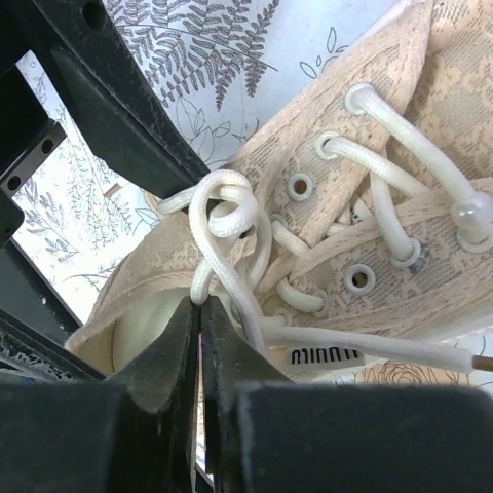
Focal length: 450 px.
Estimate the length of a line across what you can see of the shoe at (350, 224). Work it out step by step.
Physical size ~ 9.4 cm
Edges: (350, 48), (350, 370)
Apparent size = 370 - 48 = 322 px
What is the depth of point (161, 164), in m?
0.142
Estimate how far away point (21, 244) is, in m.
0.331
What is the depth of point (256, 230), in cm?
13.5
